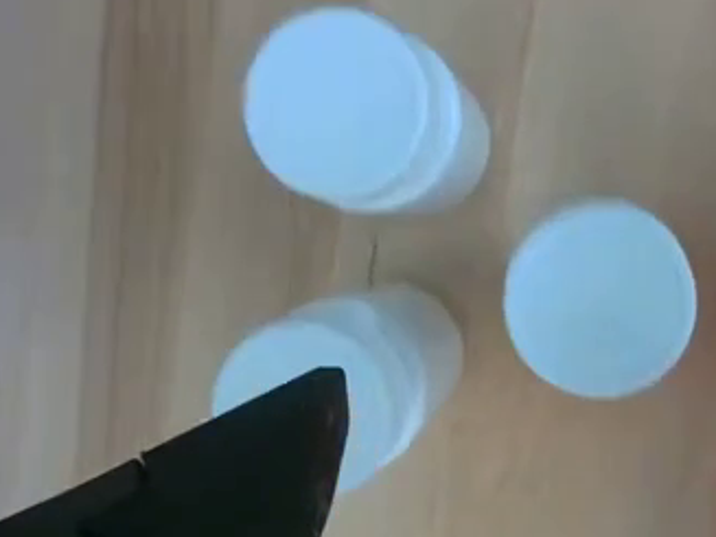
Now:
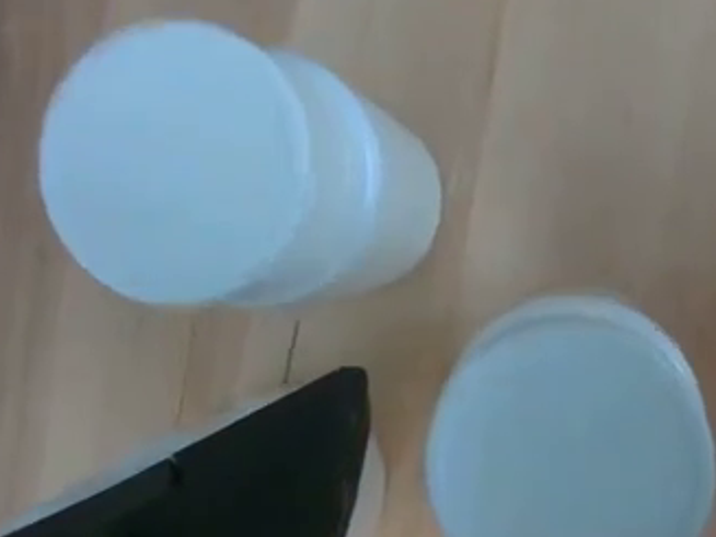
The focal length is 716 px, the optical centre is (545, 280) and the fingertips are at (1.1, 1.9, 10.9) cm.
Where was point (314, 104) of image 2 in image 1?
[427, 68]
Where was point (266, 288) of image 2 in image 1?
[384, 194]
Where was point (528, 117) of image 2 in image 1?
[557, 74]
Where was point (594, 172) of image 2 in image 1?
[609, 116]
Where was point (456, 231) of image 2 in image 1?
[501, 166]
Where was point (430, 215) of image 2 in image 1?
[483, 152]
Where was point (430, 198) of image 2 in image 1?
[483, 138]
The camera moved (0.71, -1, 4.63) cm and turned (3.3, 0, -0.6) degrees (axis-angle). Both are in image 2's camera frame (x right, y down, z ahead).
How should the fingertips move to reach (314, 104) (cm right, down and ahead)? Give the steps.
Match in image 1: (427, 68)
Lens distortion: small
Without the rotation = (427, 68) rotated by (-3.3, 0, 0.6) degrees = (431, 111)
Parallax in x = 431 - 314 = 117 px
Pixels from centre = 431 - 545 = -114 px
Depth = (focal length * move right - pixels from centre * move ahead) / parallax = (716 * 0.71 - (-114) * 4.63) / 117 = (508.36 - (-527.82)) / 117 = 1036.18 / 117 = 8.9 cm
Right of the camera = (x - centre x) * depth / focal length = (314 - 545) * 8.9 / 716 = -2.9 cm
Down from the camera = (y - centre y) * depth / focal length = (104 - 280) * 8.9 / 716 = -2.2 cm
From the fingertips = (right, down, depth) - fingertips = (-2.9, -2.2, 8.9) - (1.1, 1.9, 10.9) = (-4.0, -4.1, -2.0) cm
Would closing now pinch that exact spot? no
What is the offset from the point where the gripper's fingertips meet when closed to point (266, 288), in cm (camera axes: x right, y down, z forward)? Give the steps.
Match in image 1: (384, 194)
Lens distortion: small
Without the rotation = (384, 194) rotated by (-3.3, 0, 0.6) degrees = (386, 234)
Parallax in x = 386 - 266 = 120 px
Pixels from centre = 386 - 545 = -159 px
Depth = (focal length * move right - pixels from centre * move ahead) / parallax = (716 * 0.71 - (-159) * 4.63) / 120 = (508.36 - (-736.17)) / 120 = 1244.53 / 120 = 10.4 cm
Right of the camera = (x - centre x) * depth / focal length = (266 - 545) * 10.4 / 716 = -4.1 cm
Down from the camera = (y - centre y) * depth / focal length = (288 - 280) * 10.4 / 716 = 0.1 cm
From the fingertips = (right, down, depth) - fingertips = (-4.1, 0.1, 10.4) - (1.1, 1.9, 10.9) = (-5.2, -1.8, -0.5) cm
Would closing now pinch that exact spot? no
